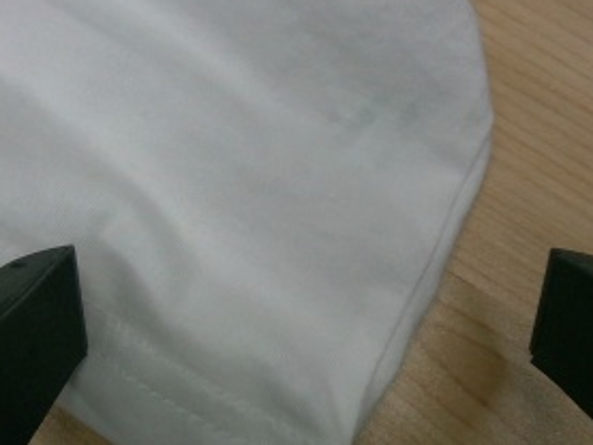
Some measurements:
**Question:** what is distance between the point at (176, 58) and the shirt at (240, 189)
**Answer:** I get 0.042m.

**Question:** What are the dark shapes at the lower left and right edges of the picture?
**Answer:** The gripper's fingers

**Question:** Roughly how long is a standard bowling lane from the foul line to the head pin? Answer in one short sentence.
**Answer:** It is 60 feet, or about 18.3 metres, from the foul line to the head pin.

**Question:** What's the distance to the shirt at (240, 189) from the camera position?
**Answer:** 0.114m from the camera.

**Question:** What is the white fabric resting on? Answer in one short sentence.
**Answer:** The white fabric is lying on a surface with a light wood grain.

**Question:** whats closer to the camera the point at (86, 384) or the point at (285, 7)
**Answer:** The point at (86, 384) is closest.

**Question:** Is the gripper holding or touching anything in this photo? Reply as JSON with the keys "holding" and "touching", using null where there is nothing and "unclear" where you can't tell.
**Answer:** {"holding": null, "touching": "unclear"}

